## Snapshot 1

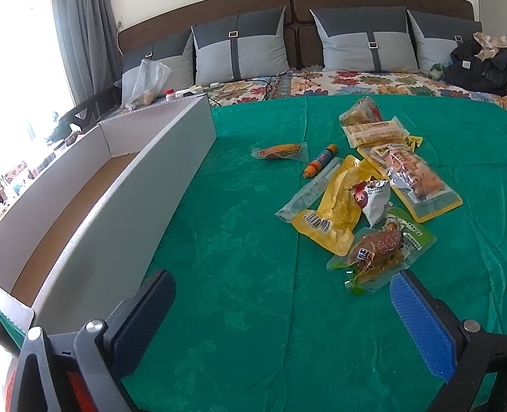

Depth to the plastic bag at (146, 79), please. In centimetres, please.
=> 133 cm.
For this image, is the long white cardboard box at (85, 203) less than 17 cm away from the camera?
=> No.
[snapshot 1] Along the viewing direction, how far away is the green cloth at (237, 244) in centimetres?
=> 29 cm.
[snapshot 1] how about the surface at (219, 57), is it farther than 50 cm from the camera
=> Yes.
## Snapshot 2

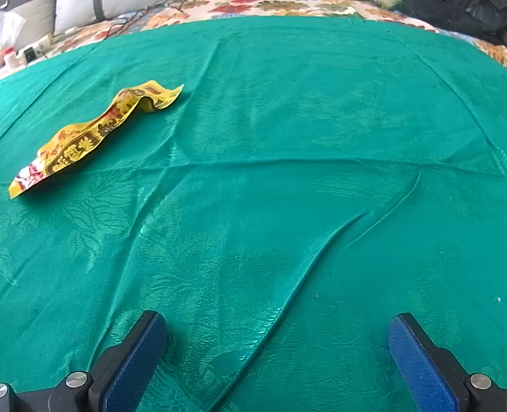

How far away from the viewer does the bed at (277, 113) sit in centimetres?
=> 21 cm.
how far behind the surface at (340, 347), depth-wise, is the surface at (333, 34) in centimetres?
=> 25 cm.
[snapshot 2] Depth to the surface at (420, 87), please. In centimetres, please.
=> 24 cm.
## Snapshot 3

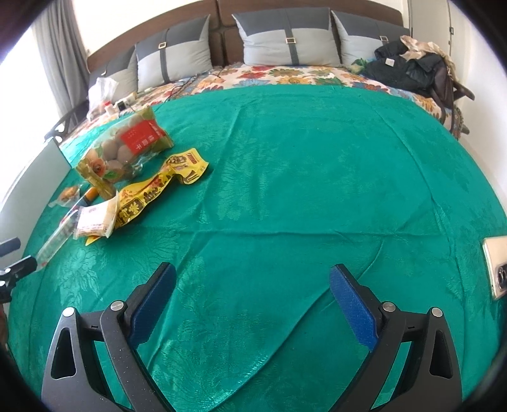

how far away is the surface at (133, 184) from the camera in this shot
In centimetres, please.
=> 20 cm.
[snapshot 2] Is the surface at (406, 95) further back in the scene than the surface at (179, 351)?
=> Yes.
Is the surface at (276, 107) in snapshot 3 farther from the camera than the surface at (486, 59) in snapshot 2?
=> No.
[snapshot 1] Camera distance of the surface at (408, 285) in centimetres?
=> 9 cm.
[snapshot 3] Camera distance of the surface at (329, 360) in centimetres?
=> 8 cm.
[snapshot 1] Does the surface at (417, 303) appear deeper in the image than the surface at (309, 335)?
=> No.
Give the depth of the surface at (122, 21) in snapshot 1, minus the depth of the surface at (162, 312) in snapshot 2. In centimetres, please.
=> 125 cm.
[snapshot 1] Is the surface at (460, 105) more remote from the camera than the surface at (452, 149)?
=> Yes.
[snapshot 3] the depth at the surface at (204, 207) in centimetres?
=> 17 cm.
